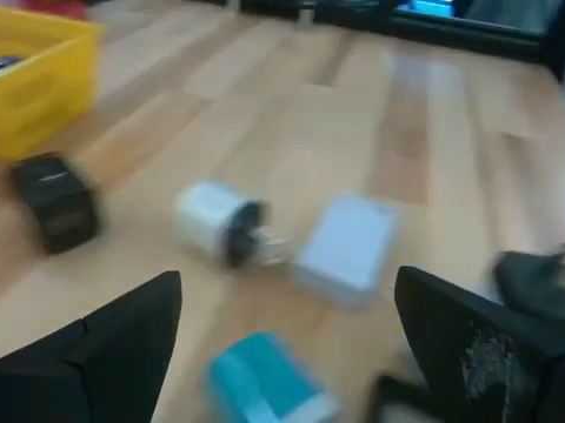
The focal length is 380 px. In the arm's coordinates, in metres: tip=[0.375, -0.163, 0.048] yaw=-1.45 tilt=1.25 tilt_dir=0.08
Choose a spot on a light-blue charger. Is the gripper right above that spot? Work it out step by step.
Light-blue charger: at (263, 376)
Where the gripper would land: (275, 352)
Gap right in the picture ≈ -0.005 m
Gap up in the picture ≈ -0.009 m
Picture right, in the arm's axes = (cos(yaw), sin(yaw)) = (cos(-1.45), sin(-1.45)) = (0.121, -0.993)
Picture up, in the arm's axes = (-sin(yaw), cos(yaw)) = (0.993, 0.121)
Move = gap right · picture right + gap up · picture up = -0.005 · (0.121, -0.993) + (-0.009) · (0.993, 0.121) = (-0.010, 0.004) m
New position = tip + move = (0.375, -0.163) + (-0.010, 0.004) = (0.365, -0.159) m
Length of the move = √((-0.010)² + 0.004²) = 0.011 m
Lined up (within 0.02 m)? 0.011 < 0.02, so yes
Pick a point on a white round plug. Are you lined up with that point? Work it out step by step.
White round plug: at (215, 220)
Where the gripper would land: (275, 352)
Gap right in the picture ≈ -0.027 m
Gap up in the picture ≈ 0.065 m
Picture right, in the arm's axes = (cos(yaw), sin(yaw)) = (cos(-1.45), sin(-1.45)) = (0.121, -0.993)
Picture up, in the arm's axes = (-sin(yaw), cos(yaw)) = (0.993, 0.121)
Move = gap right · picture right + gap up · picture up = -0.027 · (0.121, -0.993) + 0.065 · (0.993, 0.121) = (0.061, 0.035) m
New position = tip + move = (0.375, -0.163) + (0.061, 0.035) = (0.436, -0.128) m
Length of the move = √(0.061² + 0.035²) = 0.070 m
Lined up (within 0.02 m)? 0.070 ≥ 0.02, so no
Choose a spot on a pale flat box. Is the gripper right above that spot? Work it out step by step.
Pale flat box: at (347, 246)
Where the gripper would land: (275, 352)
Gap right in the picture ≈ 0.041 m
Gap up in the picture ≈ 0.069 m
Picture right, in the arm's axes = (cos(yaw), sin(yaw)) = (cos(-1.45), sin(-1.45)) = (0.121, -0.993)
Picture up, in the arm's axes = (-sin(yaw), cos(yaw)) = (0.993, 0.121)
Move = gap right · picture right + gap up · picture up = 0.041 · (0.121, -0.993) + 0.069 · (0.993, 0.121) = (0.073, -0.032) m
New position = tip + move = (0.375, -0.163) + (0.073, -0.032) = (0.448, -0.195) m
Length of the move = √(0.073² + (-0.032)²) = 0.080 m
Lined up (within 0.02 m)? 0.080 ≥ 0.02, so no
